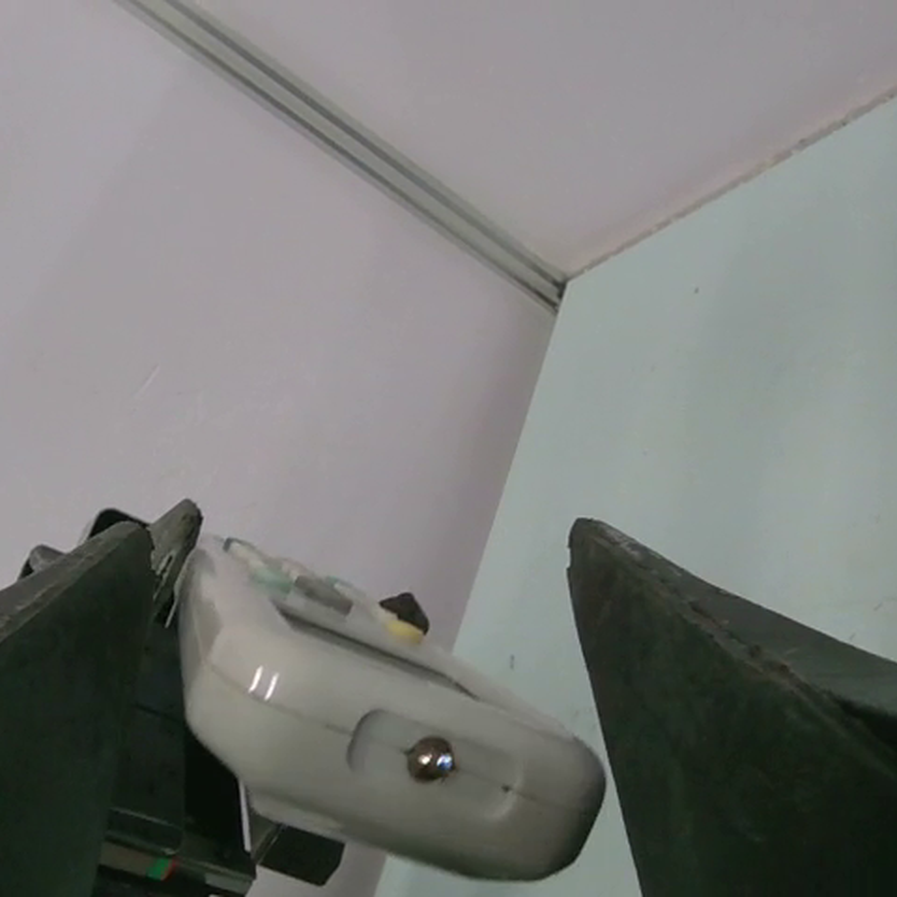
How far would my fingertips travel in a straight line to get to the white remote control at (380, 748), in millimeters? 76 millimeters.
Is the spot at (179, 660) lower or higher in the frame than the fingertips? Lower.
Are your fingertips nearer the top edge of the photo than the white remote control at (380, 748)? Yes.
